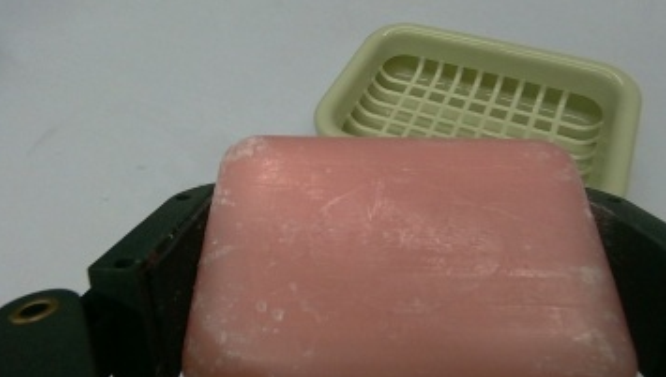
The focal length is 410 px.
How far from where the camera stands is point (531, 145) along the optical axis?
0.268 feet

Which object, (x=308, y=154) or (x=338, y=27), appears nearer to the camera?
(x=308, y=154)

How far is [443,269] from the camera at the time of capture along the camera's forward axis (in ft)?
0.219

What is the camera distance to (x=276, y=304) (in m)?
0.065

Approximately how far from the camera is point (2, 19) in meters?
0.324

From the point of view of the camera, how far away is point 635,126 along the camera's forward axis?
5.80 inches

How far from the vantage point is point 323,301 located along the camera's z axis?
0.213ft

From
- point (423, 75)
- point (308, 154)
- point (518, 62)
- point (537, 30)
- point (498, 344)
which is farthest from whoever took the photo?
point (537, 30)

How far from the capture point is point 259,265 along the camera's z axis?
0.228 ft

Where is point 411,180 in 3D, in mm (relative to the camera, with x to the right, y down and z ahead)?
(15, -1, 77)

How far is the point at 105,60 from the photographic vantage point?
0.275 m

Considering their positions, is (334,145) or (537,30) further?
(537,30)

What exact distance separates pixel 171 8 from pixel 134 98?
9.2 cm

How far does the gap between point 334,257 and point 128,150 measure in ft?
0.631

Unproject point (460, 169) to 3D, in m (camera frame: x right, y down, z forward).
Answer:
(0.025, -0.004, 0.078)

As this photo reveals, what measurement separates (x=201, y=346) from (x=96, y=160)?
0.642 ft

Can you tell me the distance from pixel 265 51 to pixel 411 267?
21.9 centimetres

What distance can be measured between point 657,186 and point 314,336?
0.178m

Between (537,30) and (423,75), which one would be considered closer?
(423,75)

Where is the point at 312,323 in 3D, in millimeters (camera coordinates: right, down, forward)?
(-3, 21, 63)

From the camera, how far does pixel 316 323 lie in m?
0.063

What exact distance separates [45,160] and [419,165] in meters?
0.229

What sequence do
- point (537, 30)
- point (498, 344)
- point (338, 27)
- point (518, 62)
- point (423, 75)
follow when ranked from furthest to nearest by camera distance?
point (338, 27) > point (537, 30) > point (423, 75) > point (518, 62) > point (498, 344)
